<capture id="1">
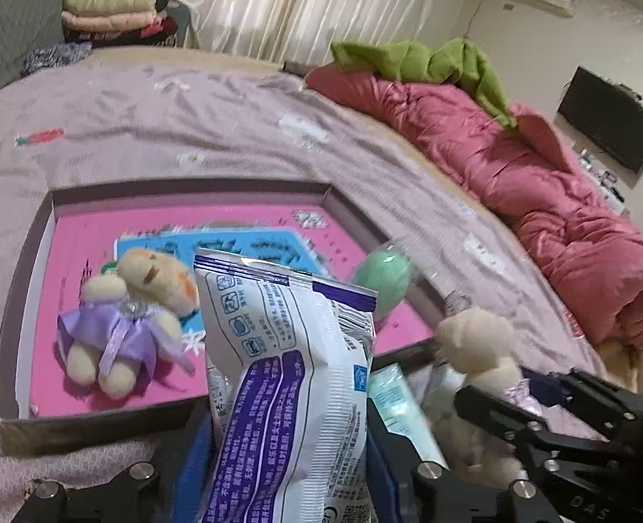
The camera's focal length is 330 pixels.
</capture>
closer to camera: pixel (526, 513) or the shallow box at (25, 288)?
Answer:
pixel (526, 513)
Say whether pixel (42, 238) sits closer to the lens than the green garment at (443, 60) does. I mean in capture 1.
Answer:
yes
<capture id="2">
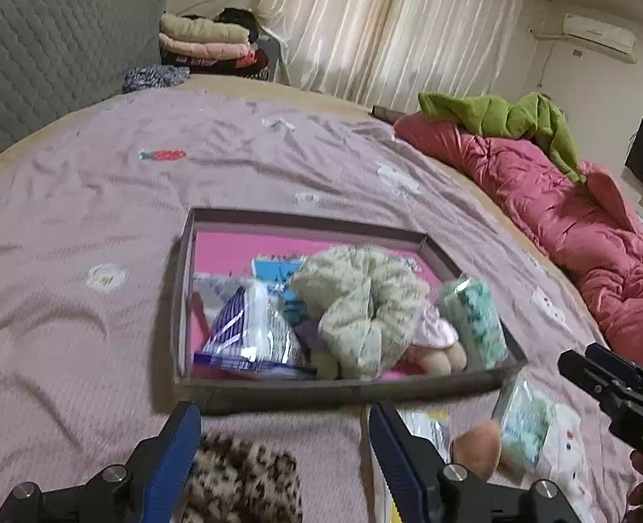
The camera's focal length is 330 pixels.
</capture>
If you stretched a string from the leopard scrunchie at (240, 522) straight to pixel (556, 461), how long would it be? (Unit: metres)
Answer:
0.293 m
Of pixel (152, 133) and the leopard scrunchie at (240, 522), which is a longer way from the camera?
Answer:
pixel (152, 133)
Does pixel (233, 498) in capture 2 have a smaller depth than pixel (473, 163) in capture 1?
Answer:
yes
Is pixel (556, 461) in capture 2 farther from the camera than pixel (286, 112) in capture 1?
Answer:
no
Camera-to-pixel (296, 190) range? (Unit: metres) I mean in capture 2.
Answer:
0.479 m
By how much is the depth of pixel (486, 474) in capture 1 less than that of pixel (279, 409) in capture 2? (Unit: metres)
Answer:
0.047 m
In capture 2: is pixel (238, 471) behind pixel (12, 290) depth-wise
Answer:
no
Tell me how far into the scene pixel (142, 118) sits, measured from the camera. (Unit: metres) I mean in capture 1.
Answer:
0.426 m
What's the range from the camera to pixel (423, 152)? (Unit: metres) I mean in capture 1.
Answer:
0.878 m
